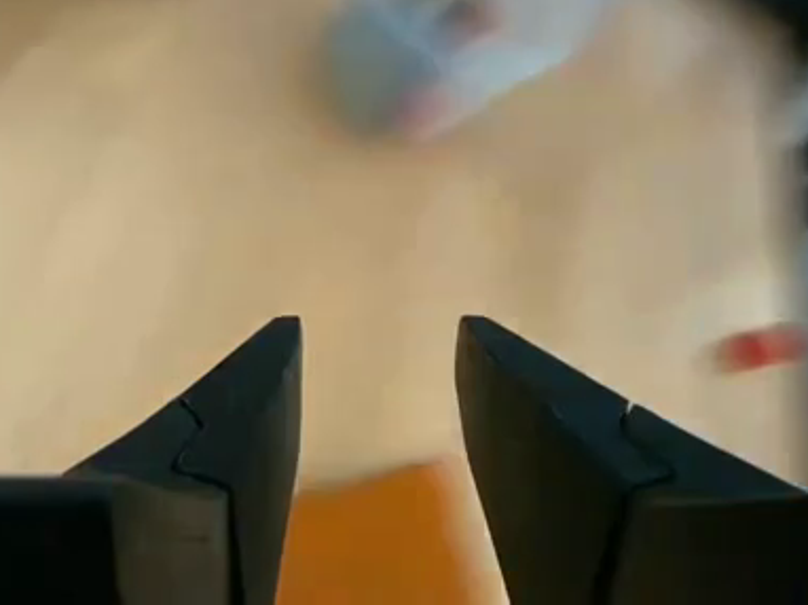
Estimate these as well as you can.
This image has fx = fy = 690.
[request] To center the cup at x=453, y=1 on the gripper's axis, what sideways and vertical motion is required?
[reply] Correction is 54 millimeters right and 47 millimeters up.
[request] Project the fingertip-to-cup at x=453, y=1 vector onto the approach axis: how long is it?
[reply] Estimated 256 millimeters.
